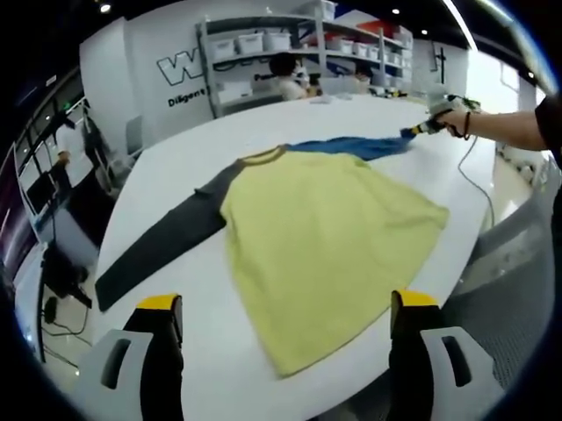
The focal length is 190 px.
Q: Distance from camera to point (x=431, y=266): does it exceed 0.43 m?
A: no
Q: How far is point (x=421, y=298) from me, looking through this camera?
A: 7.2 cm
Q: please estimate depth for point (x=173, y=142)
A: 75.8 cm
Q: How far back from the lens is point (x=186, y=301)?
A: 20.0 cm
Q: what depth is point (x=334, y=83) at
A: 121.4 cm
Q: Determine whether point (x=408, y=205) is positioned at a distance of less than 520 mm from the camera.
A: yes
